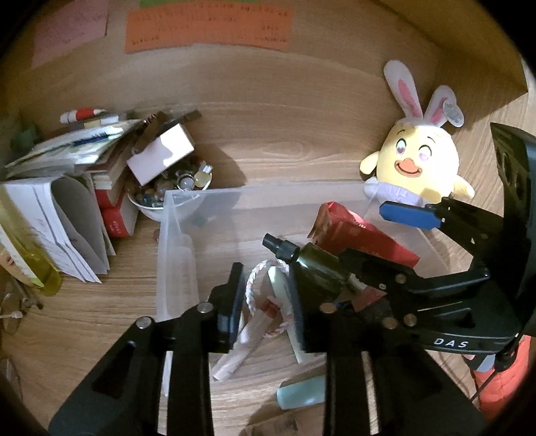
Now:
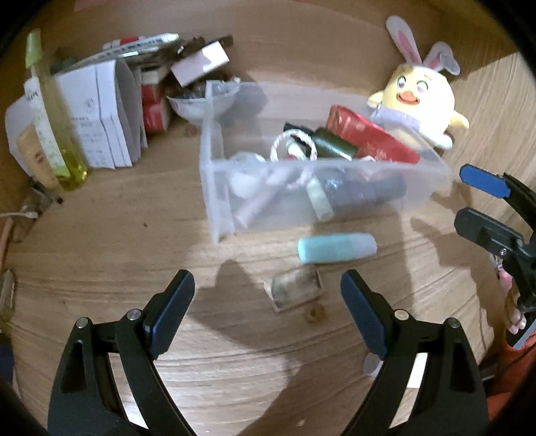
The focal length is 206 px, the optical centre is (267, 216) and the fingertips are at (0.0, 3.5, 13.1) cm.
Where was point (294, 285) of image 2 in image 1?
[272, 432]
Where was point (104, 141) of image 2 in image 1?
[67, 258]
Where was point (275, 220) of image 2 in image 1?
[255, 369]
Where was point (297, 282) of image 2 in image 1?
[275, 429]
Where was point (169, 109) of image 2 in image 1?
[133, 208]
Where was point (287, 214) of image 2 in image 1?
[267, 361]
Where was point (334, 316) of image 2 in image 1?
out of view
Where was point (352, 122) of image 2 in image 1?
[345, 226]
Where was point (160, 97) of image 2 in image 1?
[120, 198]
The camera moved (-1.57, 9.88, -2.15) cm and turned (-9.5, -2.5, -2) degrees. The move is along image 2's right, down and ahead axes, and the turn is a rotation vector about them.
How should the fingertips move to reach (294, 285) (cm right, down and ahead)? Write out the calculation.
In image 1: (272, 432)
Lens distortion: too large to triangulate
Depth ≈ 13.9 cm
Right of the camera ≈ 1.9 cm
Down from the camera ≈ 4.9 cm
From the fingertips = (right, down, depth) − fingertips = (1.9, 4.9, 13.9) − (0.0, 3.5, 13.1) = (1.9, 1.4, 0.8) cm
Between the fingers? maybe
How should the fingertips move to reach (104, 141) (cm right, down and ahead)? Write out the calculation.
In image 1: (67, 258)
Lens distortion: too large to triangulate
Depth ≈ 16.6 cm
Right of the camera ≈ -18.4 cm
Down from the camera ≈ -8.5 cm
From the fingertips = (right, down, depth) − fingertips = (-18.4, -8.5, 16.6) − (0.0, 3.5, 13.1) = (-18.4, -12.0, 3.5) cm
Between the fingers? no
